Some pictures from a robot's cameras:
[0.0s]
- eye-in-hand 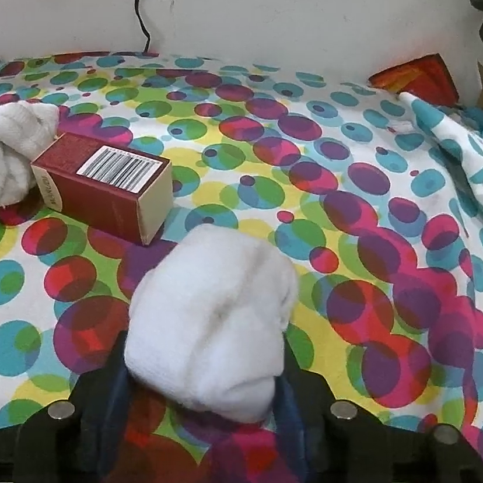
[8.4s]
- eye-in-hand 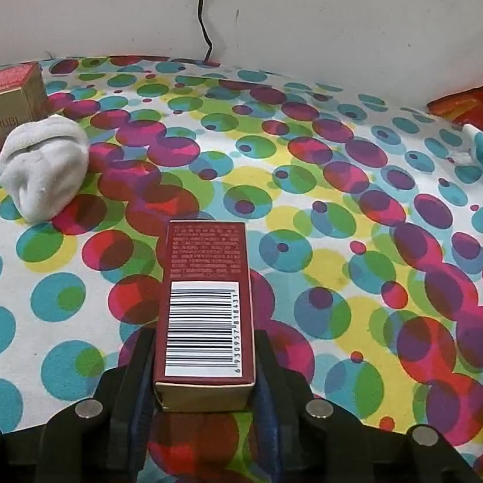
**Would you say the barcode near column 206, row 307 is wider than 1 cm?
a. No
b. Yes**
b

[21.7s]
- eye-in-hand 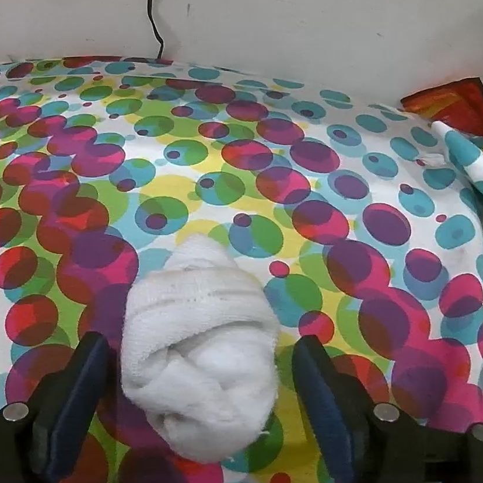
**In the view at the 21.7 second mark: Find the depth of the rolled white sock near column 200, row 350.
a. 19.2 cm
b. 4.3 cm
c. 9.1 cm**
c

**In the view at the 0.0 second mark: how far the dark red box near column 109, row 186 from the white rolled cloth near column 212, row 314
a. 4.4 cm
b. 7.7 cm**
b

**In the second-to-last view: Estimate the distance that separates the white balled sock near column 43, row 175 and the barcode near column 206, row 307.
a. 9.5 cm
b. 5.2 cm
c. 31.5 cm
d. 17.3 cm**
a

